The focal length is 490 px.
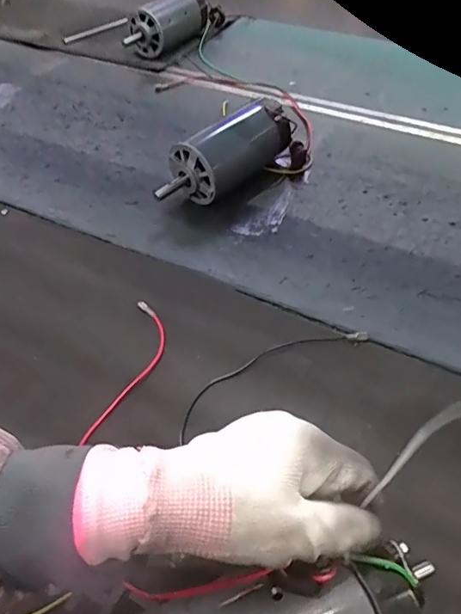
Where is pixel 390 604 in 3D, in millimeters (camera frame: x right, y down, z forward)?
(85, 159, 262)

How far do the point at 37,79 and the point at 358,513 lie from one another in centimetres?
92.8

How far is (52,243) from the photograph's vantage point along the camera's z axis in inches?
22.31

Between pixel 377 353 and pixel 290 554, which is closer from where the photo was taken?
pixel 290 554

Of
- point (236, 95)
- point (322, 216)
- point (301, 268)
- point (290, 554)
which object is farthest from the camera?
point (236, 95)

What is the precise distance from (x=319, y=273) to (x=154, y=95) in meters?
0.50

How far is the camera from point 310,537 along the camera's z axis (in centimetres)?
22.5

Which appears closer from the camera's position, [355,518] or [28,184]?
[355,518]

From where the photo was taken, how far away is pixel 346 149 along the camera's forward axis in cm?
71.0

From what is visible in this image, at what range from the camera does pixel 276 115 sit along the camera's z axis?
64.9cm

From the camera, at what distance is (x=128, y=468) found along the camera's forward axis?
231 millimetres

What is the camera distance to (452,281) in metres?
0.53

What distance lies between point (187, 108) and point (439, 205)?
0.43m

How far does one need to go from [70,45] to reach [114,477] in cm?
103.3

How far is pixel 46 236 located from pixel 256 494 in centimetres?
45.3

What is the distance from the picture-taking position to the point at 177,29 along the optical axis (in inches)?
35.68

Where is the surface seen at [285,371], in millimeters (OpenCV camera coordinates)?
(49, 57, 437)

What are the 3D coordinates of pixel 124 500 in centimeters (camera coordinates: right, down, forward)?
(-4.7, 8.6, 21.6)

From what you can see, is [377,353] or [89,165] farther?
[89,165]

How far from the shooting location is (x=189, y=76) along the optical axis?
2.790 ft

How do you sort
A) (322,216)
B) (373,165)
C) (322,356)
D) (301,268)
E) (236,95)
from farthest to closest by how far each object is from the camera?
(236,95), (373,165), (322,216), (301,268), (322,356)

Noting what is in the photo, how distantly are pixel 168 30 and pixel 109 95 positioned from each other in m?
0.18

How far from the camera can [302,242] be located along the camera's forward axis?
57.8cm
